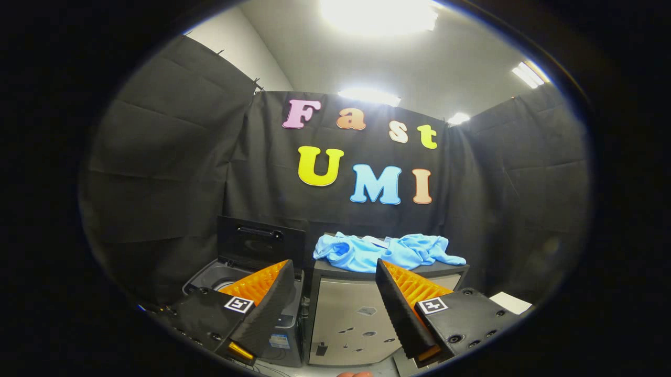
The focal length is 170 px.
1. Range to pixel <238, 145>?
Roughly 102.0 cm from the viewpoint.
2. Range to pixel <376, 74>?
Roughly 194.3 cm from the viewpoint.
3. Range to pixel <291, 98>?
Roughly 119.7 cm from the viewpoint.
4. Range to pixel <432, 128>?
Roughly 130.3 cm from the viewpoint.
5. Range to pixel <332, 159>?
Roughly 122.1 cm from the viewpoint.
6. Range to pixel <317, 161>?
Roughly 121.2 cm from the viewpoint.
